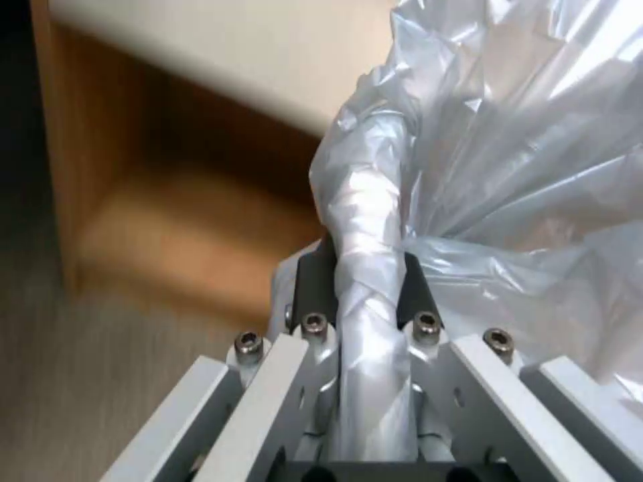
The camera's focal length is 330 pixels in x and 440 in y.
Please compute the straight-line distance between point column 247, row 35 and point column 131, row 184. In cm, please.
30.7 cm
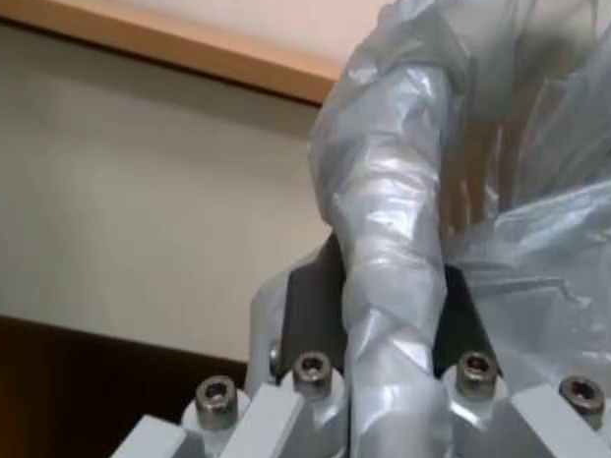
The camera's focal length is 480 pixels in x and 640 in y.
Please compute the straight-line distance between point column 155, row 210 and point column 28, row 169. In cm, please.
8.0 cm
